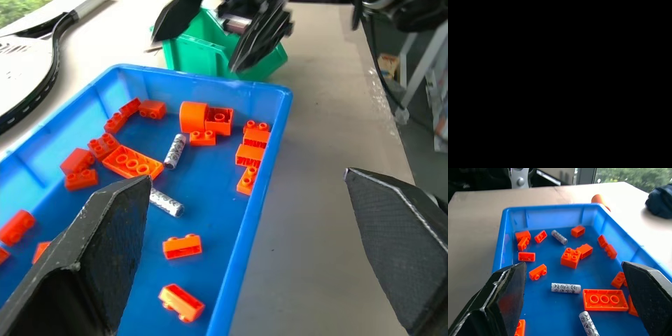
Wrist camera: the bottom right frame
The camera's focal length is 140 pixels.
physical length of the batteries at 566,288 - 0.046m.
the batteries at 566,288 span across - 0.014m.
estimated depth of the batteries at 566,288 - 0.215m.
